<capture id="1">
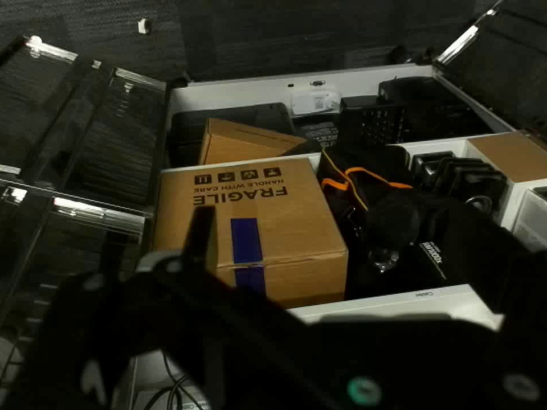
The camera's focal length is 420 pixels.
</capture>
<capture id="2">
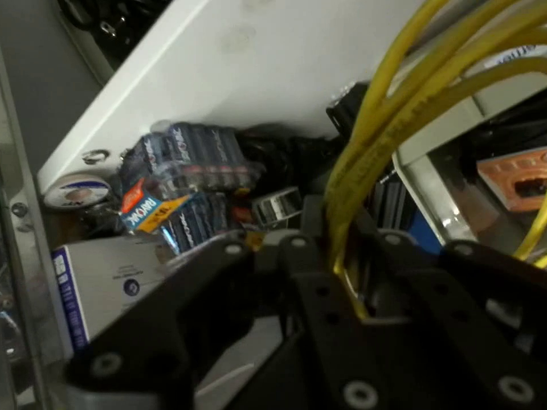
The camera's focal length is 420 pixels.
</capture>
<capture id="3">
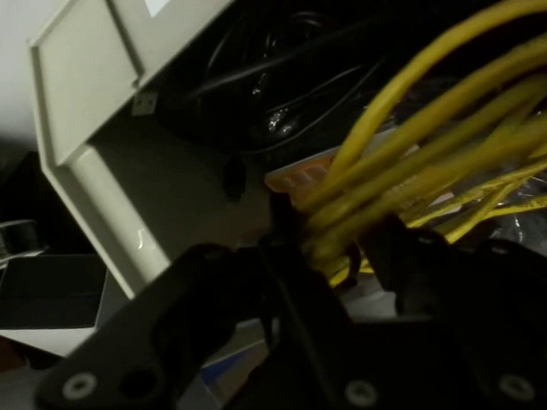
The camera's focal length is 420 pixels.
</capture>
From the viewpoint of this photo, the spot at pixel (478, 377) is 7.0 cm away.
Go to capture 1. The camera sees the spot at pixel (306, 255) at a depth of 69.1 cm.
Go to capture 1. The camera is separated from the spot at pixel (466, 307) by 66.5 cm.
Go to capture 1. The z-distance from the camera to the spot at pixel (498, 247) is 13.0 cm.
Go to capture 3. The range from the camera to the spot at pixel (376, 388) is 7.0 cm.
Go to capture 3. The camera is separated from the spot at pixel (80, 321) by 29.7 cm.
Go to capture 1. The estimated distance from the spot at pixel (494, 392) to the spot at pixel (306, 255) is 62.4 cm.
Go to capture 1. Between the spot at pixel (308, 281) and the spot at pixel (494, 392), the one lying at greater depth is the spot at pixel (308, 281).
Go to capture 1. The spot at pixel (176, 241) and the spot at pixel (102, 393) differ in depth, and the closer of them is the spot at pixel (102, 393).
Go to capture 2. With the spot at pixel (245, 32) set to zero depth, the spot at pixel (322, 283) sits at -14.1 cm.
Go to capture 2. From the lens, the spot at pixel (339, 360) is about 7.2 cm away.
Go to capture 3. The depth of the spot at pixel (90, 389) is 7.4 cm.
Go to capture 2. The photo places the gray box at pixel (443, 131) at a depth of 24.5 cm.
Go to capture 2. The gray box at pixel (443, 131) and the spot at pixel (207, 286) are 19.3 cm apart.
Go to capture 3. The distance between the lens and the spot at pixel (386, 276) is 14.1 cm.
